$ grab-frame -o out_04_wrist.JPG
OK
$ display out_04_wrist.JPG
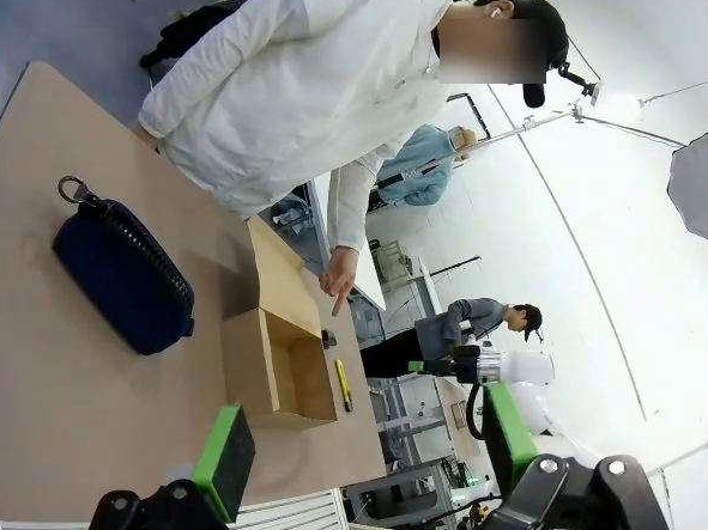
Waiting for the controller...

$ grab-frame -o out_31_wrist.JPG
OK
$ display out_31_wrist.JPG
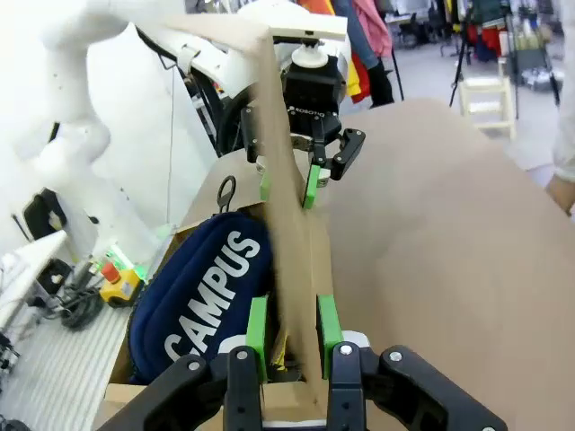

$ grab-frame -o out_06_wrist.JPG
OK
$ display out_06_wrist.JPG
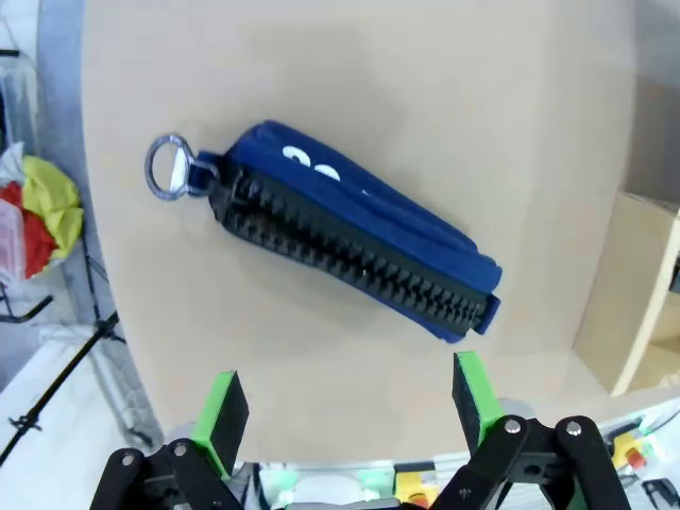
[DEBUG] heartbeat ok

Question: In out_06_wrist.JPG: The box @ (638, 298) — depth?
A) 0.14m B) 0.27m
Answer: B) 0.27m

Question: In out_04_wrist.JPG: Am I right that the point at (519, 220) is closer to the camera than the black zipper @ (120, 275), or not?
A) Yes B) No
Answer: B) No

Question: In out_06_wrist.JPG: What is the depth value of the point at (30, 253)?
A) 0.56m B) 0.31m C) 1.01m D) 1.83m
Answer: C) 1.01m

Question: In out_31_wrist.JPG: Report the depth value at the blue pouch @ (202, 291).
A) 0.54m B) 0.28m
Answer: B) 0.28m

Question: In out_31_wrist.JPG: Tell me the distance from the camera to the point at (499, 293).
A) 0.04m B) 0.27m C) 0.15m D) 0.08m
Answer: B) 0.27m

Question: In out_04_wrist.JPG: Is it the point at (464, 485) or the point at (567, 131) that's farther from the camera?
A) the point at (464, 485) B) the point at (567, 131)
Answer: B) the point at (567, 131)

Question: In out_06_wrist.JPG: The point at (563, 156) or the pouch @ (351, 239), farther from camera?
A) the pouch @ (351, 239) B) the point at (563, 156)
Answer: B) the point at (563, 156)

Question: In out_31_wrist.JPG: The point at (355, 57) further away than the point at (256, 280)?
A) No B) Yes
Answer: B) Yes

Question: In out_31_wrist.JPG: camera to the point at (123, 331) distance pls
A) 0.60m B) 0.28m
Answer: A) 0.60m

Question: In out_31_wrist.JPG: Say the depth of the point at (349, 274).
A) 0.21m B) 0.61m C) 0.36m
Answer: C) 0.36m

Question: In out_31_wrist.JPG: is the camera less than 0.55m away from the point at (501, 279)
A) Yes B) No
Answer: A) Yes

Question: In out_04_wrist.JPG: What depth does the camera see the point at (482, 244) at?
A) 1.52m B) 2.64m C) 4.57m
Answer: C) 4.57m

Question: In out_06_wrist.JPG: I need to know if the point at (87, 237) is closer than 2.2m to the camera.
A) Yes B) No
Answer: A) Yes

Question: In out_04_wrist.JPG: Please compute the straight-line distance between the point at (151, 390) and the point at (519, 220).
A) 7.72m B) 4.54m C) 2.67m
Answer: B) 4.54m

